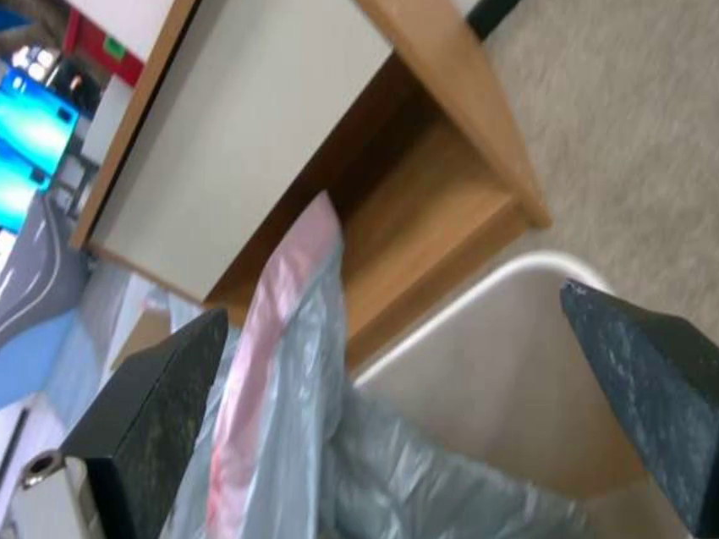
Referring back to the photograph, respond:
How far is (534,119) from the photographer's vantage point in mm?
603

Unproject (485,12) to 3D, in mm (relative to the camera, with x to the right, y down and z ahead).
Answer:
(225, -343, 720)

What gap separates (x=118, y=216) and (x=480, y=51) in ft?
1.868

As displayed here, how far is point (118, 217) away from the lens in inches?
18.57

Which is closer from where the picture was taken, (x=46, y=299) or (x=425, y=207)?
(x=425, y=207)

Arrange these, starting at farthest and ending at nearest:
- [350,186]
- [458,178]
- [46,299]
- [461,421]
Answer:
[46,299], [350,186], [458,178], [461,421]

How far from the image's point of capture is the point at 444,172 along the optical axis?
608 mm

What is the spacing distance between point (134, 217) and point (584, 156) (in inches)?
21.76

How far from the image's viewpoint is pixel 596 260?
46.2cm

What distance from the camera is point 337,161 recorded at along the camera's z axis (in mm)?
815

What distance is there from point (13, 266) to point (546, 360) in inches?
220.73

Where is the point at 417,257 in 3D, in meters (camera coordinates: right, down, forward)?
(0.085, -0.013, 0.594)

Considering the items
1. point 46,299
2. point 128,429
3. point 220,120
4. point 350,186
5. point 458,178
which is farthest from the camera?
point 46,299

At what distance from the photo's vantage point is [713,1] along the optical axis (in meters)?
0.467

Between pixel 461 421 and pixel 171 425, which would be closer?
pixel 171 425

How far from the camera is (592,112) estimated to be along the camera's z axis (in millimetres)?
534

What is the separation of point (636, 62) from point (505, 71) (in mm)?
206

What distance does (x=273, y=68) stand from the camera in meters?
0.384

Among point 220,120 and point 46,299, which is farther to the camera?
point 46,299

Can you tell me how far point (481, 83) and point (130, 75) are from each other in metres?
0.740

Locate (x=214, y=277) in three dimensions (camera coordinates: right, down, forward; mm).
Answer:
(-190, 7, 547)

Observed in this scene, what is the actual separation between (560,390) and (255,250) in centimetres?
50.3

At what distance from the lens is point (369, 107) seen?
29.67 inches
